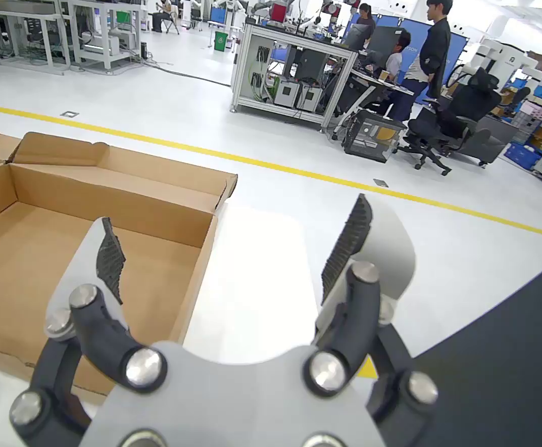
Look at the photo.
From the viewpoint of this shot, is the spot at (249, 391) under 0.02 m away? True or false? False
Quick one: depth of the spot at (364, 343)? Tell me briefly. Depth: 0.07 m.
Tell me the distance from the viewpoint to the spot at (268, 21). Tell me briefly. Looks like 2.54 m.
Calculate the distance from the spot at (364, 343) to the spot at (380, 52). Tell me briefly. 3.31 m or so.
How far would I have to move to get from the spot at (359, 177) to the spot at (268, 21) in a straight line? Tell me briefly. About 2.02 m.
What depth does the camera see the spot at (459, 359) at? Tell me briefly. Roughly 0.72 m.
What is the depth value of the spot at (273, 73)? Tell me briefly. Around 2.85 m.
